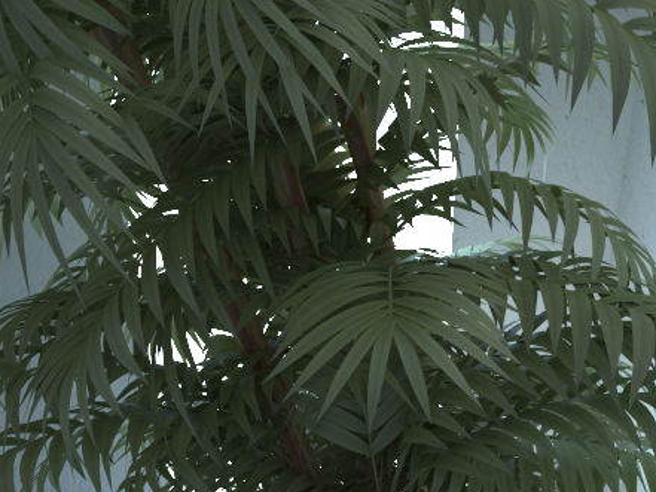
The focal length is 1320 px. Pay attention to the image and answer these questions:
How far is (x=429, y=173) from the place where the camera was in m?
2.73

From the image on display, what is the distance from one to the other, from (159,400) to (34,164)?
459 millimetres

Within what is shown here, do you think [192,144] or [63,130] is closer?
[63,130]

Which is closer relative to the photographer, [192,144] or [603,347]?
[603,347]

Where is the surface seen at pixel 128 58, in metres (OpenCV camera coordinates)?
(-0.19, -0.18, 1.29)

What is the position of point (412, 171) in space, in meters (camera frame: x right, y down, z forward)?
(0.09, -0.07, 1.33)

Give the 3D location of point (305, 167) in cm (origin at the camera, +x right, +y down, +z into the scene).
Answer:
(-2, -7, 127)

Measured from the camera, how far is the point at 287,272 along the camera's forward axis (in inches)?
50.2

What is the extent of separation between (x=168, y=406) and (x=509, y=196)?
40cm

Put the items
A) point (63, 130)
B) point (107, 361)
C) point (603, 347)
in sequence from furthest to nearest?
1. point (107, 361)
2. point (603, 347)
3. point (63, 130)

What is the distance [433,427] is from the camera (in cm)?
129

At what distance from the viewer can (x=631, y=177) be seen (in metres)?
2.84

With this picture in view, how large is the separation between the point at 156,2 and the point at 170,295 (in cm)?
35

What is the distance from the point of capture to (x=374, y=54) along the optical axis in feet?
2.92

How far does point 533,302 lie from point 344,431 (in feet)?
0.82

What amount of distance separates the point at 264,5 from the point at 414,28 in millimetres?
193

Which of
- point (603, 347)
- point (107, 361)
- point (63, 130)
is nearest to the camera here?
point (63, 130)

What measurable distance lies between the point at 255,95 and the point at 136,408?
0.51 m

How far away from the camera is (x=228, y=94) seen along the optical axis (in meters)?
1.18

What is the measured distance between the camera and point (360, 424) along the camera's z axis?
4.00 ft

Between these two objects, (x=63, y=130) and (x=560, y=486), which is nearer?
(x=63, y=130)

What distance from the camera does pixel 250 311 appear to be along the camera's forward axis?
1.18 metres

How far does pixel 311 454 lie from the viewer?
4.36 ft
